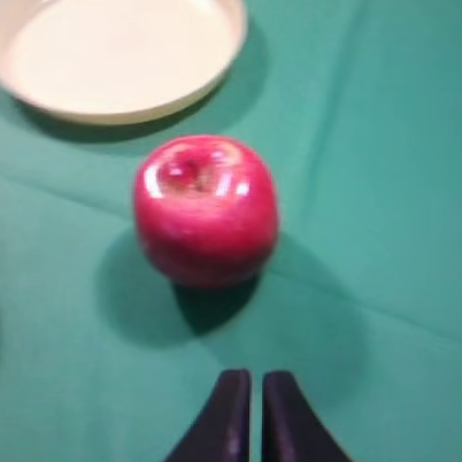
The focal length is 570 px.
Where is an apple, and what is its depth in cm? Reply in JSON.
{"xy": [205, 205], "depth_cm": 26.6}
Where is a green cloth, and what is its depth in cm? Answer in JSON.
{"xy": [434, 126], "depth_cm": 37.9}
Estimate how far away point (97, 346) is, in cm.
30.2
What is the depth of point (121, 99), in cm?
39.5
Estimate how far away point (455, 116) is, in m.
0.38
